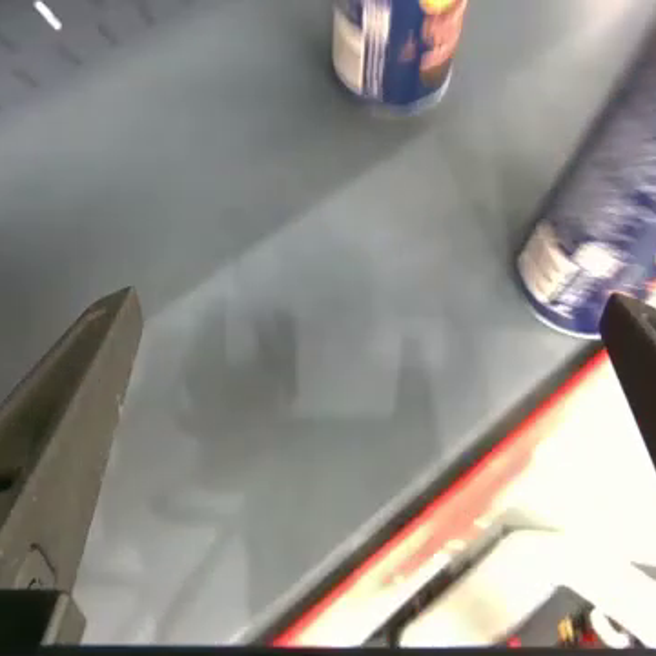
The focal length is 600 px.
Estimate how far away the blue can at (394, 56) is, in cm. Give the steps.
Physical size ~ 6.1 cm
Opposite edges: (332, 56), (452, 56)
Apparent size = 452 - 332 = 120 px
Distance = focal length * physical size / apparent size = 600 * 6.1 / 120 = 30.5 cm
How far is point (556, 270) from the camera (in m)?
0.25
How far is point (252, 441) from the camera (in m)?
0.27
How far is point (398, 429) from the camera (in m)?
0.27
